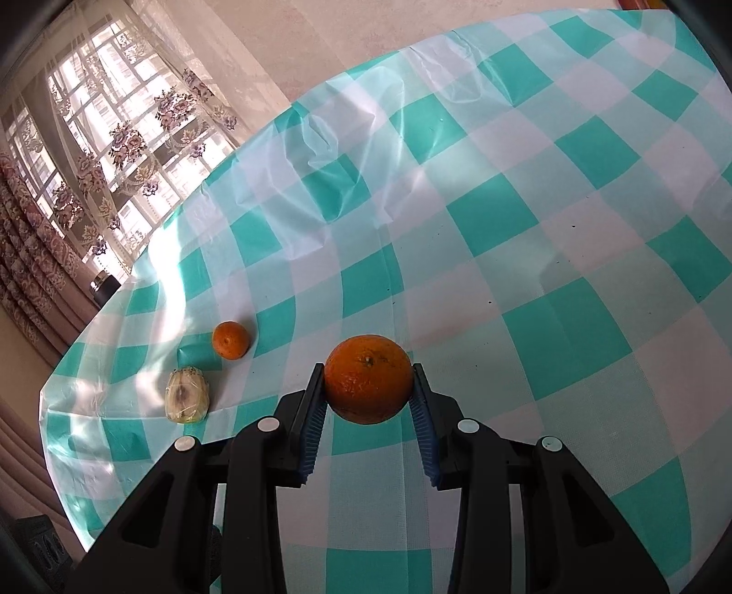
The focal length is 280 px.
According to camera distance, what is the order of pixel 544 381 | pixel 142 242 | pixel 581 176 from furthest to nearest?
pixel 142 242, pixel 581 176, pixel 544 381

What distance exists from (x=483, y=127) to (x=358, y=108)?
0.385ft

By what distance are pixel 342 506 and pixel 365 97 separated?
0.315m

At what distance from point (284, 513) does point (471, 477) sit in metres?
0.132

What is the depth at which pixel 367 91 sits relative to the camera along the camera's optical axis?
0.212 meters

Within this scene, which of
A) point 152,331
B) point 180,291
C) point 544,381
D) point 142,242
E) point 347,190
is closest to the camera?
point 544,381

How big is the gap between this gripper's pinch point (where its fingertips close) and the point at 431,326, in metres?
0.060

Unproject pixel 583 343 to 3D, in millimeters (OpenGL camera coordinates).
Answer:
(103, -19, -105)

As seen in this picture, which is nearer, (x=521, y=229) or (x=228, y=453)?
(x=228, y=453)

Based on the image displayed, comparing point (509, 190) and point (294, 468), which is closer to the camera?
point (294, 468)

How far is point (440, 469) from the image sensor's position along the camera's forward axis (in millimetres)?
65

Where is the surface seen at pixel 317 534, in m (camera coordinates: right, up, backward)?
(-0.026, -0.123, -0.110)

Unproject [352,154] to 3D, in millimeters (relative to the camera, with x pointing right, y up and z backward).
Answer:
(-14, 142, -243)

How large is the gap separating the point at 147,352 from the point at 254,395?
0.185 m

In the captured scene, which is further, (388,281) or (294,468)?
(388,281)

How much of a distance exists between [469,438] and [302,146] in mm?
274

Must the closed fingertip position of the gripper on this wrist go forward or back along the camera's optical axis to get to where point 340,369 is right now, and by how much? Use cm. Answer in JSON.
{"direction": "back", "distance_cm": 2.5}

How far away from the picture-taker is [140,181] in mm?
711

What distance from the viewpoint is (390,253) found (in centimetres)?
23.6

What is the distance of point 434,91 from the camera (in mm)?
203

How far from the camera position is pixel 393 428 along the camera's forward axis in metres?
0.136

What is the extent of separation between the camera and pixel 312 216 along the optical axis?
27.6cm

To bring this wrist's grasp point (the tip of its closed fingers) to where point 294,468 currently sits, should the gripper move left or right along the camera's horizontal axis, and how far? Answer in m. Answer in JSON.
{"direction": "left", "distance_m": 0.021}

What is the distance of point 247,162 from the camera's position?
0.253 meters

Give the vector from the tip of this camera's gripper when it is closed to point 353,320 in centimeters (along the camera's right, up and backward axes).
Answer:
(-1.2, 2.3, -8.7)

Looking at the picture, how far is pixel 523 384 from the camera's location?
11.3cm

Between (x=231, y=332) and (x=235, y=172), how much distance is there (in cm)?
17.4
